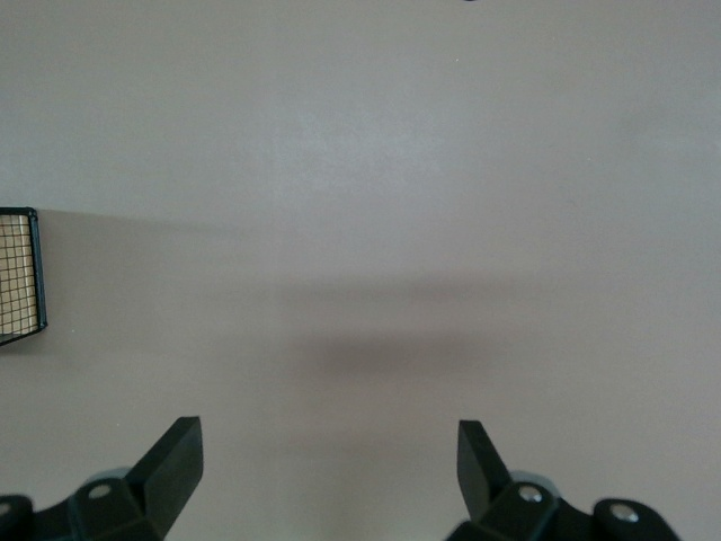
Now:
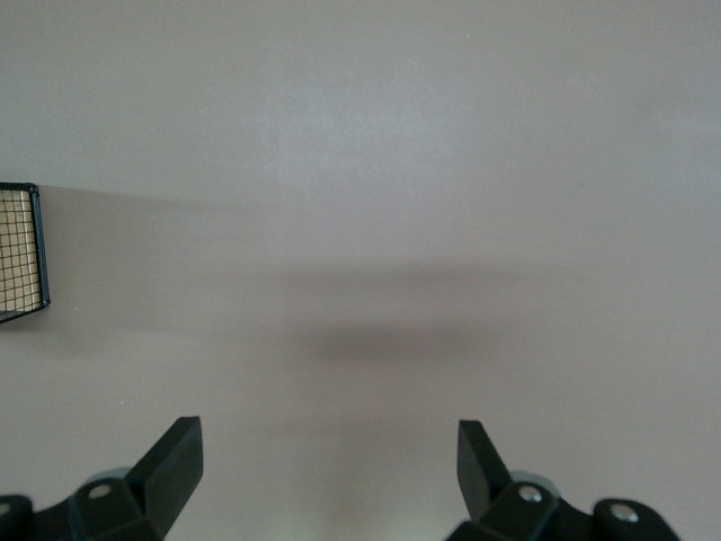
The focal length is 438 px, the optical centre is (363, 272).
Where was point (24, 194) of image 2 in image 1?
[22, 218]
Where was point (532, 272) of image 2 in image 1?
[525, 288]
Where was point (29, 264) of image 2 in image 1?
[27, 287]
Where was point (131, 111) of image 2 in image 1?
[128, 136]
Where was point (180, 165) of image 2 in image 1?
[177, 187]
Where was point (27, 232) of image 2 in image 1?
[25, 256]
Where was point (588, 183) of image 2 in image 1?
[578, 200]
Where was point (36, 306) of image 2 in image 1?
[33, 328]
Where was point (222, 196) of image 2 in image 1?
[218, 218]
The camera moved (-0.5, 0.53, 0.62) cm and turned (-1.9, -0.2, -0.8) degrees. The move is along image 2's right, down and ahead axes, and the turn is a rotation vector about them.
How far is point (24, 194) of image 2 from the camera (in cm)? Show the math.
In image 1: (22, 218)
Lens distortion: small
Without the rotation = (22, 218) rotated by (1.9, 0.2, 0.8) degrees = (24, 199)
Shift in y = 199 - 194 = 5 px, too small to triangulate
Depth by eye ≈ 52.4 cm
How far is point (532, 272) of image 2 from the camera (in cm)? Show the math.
In image 1: (525, 288)
Lens distortion: small
Without the rotation = (525, 288) rotated by (1.9, 0.2, 0.8) degrees = (526, 276)
Shift in x = 526 - 532 = -6 px, too small to triangulate
Depth by eye ≈ 54.4 cm
